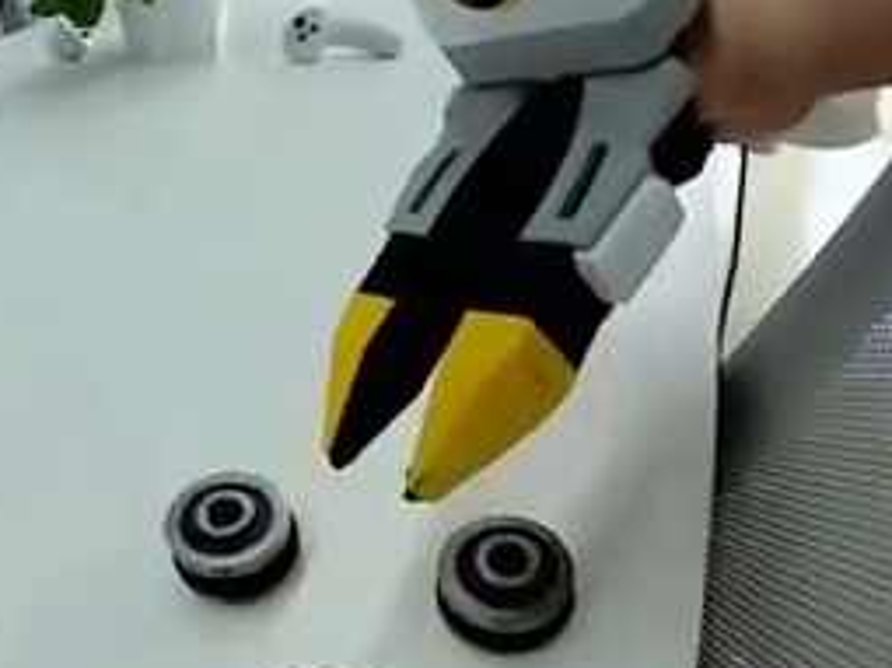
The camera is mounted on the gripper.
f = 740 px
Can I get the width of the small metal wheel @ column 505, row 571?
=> It measures about 4.1 cm.
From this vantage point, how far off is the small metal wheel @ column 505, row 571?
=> Depth: 21.7 cm.
